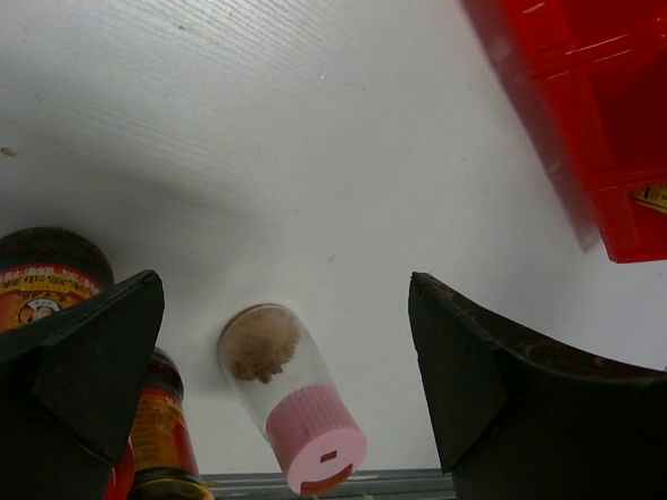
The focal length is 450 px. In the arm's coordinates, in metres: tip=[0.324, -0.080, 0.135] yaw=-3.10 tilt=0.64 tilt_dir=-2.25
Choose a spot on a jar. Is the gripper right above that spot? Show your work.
Jar: pixel (271, 360)
Going straight down, the gripper lands at: (194, 181)
Offset right in the image ≈ 0.026 m
Offset up in the image ≈ -0.103 m
Image right, in the arm's axes = (cos(yaw), sin(yaw)) = (cos(-3.10), sin(-3.10)) = (-0.999, -0.042)
Image up, in the arm's axes = (-sin(yaw), cos(yaw)) = (0.042, -0.999)
Move = offset right × image right + offset up × image up = 0.026 × (-0.999, -0.042) + (-0.103) × (0.042, -0.999) = (-0.030, 0.102) m
Goal = tip + move = (0.324, -0.080) + (-0.030, 0.102) = (0.294, 0.022) m
Length of the move = √((-0.030)² + 0.102²) = 0.106 m
Lined up (within 0.02 m)? 0.106 ≥ 0.02, so no
